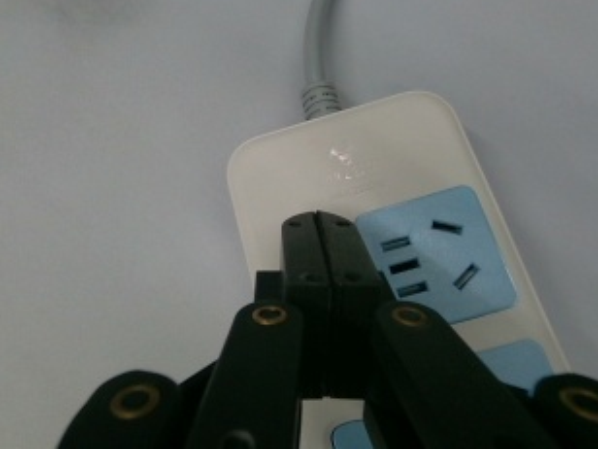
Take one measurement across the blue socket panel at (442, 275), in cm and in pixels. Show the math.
Physical span ~ 3.3 cm
Endpoints: (414, 199), (459, 321)
Span in the image = sqrt((459 - 414)**2 + (321 - 199)**2) = 130 px
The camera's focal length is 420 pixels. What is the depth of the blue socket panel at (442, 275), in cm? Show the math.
Distance from the camera = focal length * physical span / span in the image = 420 * 3.3 / 130 = 10.7 cm
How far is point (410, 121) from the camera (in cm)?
12.3
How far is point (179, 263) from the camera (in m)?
0.15
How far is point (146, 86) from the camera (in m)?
0.17
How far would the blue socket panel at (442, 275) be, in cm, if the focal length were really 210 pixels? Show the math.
Distance from the camera = focal length * physical span / span in the image = 210 * 3.3 / 130 = 5.3 cm
